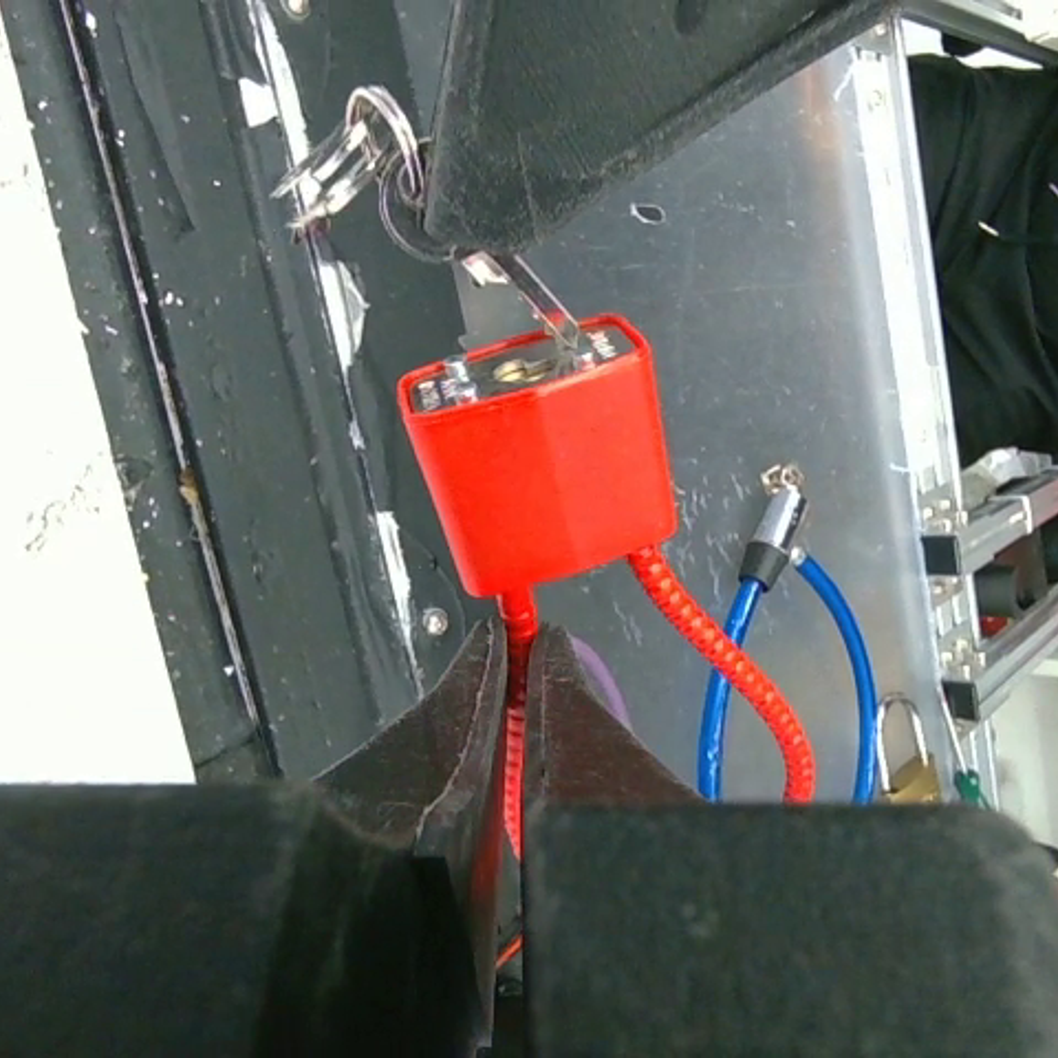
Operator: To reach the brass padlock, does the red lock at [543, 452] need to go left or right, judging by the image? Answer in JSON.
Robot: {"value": "right"}
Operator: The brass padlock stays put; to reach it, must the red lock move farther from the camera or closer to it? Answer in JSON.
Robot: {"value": "farther"}
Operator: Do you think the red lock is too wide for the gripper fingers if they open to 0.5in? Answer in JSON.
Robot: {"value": true}
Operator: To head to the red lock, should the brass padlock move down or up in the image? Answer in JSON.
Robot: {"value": "up"}
